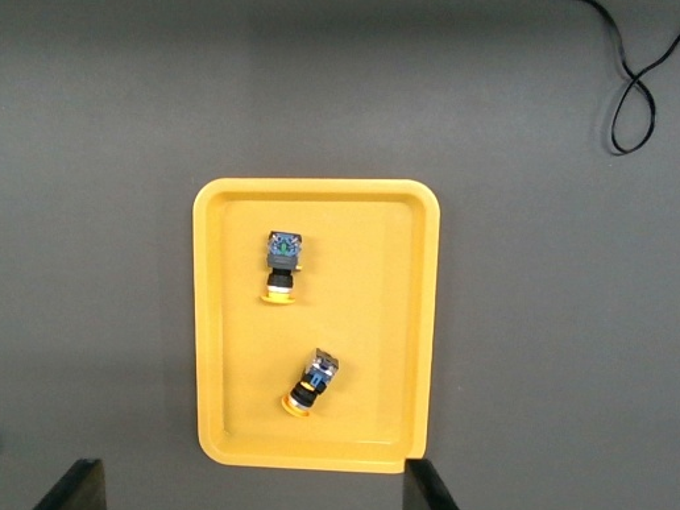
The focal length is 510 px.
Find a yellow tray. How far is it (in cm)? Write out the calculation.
Pixel: (363, 309)
Edge pixels: (316, 179), (316, 468)
Span in the image = 468 - 179 = 289 px
Physical span ~ 33.1 cm
Distance from the camera = focal length * physical span / span in the image = 510 * 33.1 / 289 = 58.4 cm
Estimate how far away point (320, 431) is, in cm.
61.8
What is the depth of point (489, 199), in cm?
55.8
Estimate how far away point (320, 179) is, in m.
0.547
